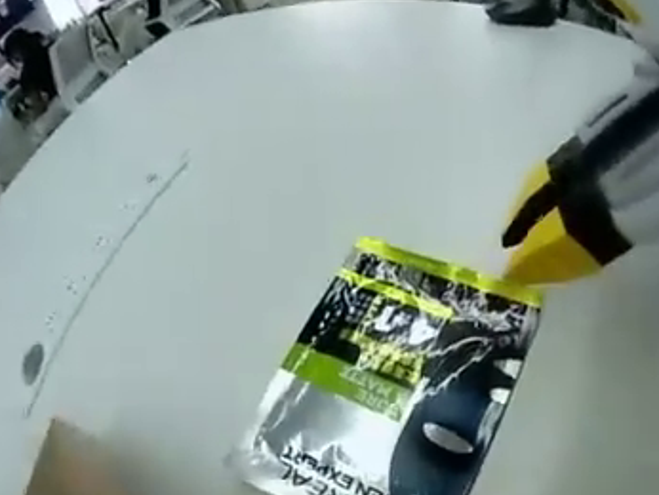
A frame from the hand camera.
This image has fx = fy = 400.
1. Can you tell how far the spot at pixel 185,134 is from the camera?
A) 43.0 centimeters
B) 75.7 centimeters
A
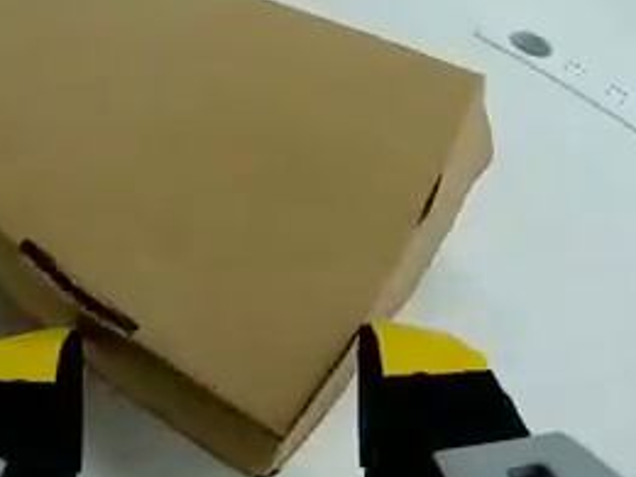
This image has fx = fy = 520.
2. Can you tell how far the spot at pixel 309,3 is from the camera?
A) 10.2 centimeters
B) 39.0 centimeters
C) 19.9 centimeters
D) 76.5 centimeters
B
